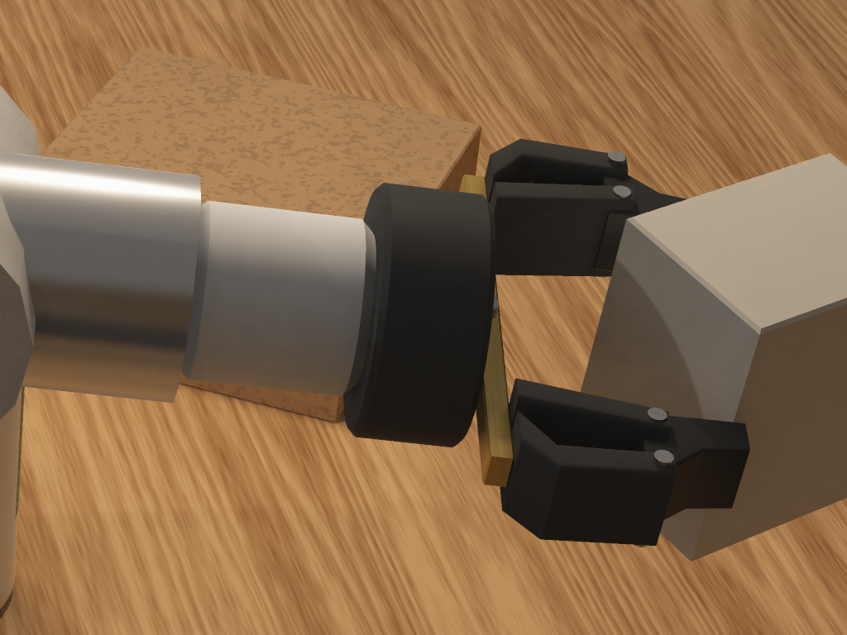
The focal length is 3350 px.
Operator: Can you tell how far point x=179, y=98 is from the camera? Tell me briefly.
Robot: About 129.0 cm.
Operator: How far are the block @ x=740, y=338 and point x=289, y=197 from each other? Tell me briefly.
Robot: About 48.6 cm, straight-line.
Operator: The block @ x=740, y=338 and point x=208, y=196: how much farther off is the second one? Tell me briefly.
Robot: Estimated 46.2 cm.
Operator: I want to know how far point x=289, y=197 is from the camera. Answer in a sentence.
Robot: Point x=289, y=197 sits about 123.1 cm away.
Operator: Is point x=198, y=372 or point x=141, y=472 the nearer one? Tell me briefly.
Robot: Looks like point x=198, y=372.
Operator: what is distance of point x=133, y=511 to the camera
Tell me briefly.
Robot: Close to 111.5 cm.
